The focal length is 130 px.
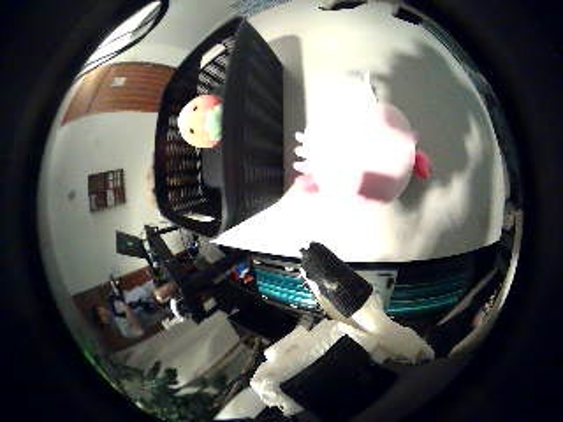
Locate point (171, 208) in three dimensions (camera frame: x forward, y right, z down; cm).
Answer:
(27.4, -26.6, 0.1)

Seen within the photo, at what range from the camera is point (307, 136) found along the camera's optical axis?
0.125 m

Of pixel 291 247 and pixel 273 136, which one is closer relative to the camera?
pixel 273 136

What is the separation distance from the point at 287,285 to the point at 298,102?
423 mm

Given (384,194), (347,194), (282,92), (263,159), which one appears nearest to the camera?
(384,194)

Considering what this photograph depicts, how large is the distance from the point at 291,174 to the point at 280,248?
14.9 centimetres

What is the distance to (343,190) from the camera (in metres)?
0.110

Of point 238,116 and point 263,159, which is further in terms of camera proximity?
point 263,159

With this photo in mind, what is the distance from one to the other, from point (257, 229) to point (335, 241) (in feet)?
0.530

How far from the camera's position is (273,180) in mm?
197

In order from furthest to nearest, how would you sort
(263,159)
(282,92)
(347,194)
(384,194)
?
(282,92)
(263,159)
(347,194)
(384,194)

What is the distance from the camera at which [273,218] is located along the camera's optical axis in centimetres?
26.2

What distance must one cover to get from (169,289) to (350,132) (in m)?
0.934

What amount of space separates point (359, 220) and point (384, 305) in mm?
216

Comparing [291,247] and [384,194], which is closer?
[384,194]

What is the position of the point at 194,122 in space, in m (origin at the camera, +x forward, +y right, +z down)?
(0.191, -0.155, -0.158)

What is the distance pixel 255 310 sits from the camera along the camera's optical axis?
47.71 inches

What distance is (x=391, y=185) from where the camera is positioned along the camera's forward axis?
82 mm

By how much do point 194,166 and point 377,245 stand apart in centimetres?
45.3

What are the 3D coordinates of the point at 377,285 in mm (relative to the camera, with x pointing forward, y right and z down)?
(204, 200, 158)

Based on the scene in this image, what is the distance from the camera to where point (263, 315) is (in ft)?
3.727

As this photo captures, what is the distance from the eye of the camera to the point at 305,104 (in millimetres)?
187

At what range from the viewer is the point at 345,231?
0.647 ft
